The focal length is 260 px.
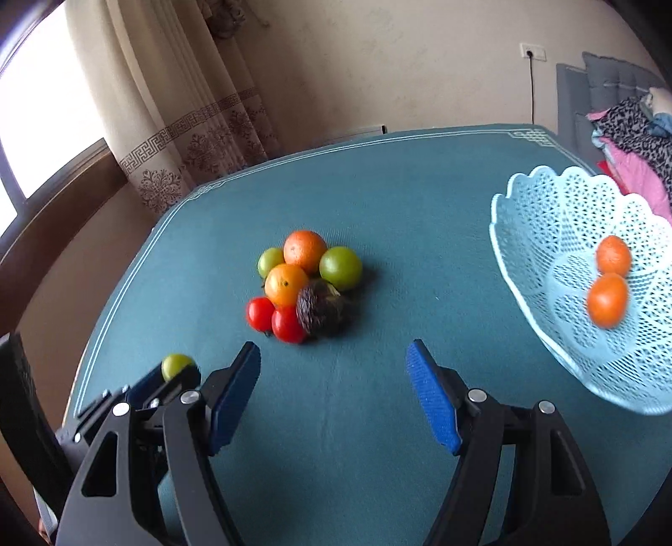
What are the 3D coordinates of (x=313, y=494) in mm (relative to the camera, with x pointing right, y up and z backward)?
(-12, -129, -113)

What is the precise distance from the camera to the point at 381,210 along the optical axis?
0.875ft

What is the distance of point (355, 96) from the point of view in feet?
3.588

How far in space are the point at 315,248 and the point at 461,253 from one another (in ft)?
0.409

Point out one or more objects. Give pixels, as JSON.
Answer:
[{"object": "lace basket", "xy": [542, 235]}]

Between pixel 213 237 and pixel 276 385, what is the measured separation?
0.799 ft

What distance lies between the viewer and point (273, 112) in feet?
3.900

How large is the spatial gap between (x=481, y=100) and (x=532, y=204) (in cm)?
134.3

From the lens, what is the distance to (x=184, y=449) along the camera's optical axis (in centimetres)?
4.9

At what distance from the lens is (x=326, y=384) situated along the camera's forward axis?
162 millimetres

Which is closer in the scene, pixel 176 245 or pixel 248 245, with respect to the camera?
pixel 248 245

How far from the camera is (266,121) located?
116.7 cm

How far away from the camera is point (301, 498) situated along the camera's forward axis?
112 millimetres

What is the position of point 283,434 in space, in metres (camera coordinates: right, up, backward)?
(-0.033, -0.102, -0.144)

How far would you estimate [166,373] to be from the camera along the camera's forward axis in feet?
0.502

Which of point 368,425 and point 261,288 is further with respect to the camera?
point 261,288

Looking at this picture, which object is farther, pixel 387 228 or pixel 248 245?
pixel 248 245

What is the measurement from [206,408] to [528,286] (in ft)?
0.640
